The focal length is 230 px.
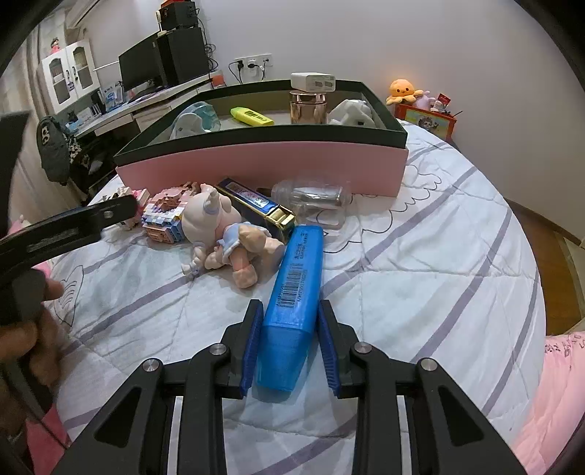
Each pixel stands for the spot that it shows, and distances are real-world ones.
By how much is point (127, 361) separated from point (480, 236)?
273mm

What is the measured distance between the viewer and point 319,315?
10.6cm

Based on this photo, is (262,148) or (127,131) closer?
(262,148)

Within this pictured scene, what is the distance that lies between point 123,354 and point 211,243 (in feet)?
0.314

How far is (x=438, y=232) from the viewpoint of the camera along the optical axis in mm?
143

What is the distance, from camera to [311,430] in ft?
0.259

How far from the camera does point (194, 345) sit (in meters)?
0.109

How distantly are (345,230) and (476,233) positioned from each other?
0.118 metres

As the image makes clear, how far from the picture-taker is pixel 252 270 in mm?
130

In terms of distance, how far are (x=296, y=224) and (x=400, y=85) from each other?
1158mm

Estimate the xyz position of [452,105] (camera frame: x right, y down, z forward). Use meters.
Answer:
(0.961, -0.845, 0.839)

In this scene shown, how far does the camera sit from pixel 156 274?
141 mm

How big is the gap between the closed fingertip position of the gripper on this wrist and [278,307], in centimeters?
2.7

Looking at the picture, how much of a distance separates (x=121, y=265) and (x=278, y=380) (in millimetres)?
152

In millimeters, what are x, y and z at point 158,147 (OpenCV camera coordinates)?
(-115, -91, 161)

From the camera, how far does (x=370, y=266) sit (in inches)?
5.20

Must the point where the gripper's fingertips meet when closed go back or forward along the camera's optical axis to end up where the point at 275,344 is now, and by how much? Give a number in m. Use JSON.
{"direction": "back", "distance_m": 0.034}

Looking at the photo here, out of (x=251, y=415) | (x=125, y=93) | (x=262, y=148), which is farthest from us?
(x=125, y=93)

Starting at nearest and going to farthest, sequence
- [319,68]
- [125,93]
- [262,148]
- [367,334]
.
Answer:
[367,334], [262,148], [319,68], [125,93]

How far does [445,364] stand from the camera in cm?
8.7

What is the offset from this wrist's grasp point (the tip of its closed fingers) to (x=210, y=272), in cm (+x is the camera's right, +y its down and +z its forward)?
(-5.1, -2.2, 1.1)

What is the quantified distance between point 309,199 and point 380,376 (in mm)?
128

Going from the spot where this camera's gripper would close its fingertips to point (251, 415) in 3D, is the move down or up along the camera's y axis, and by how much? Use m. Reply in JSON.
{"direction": "down", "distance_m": 0.042}

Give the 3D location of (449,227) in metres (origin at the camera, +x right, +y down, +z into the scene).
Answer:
(0.127, -0.018, 0.145)

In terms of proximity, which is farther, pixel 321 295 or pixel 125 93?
pixel 125 93

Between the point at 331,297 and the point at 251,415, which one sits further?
the point at 331,297

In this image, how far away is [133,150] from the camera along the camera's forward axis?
0.164 m
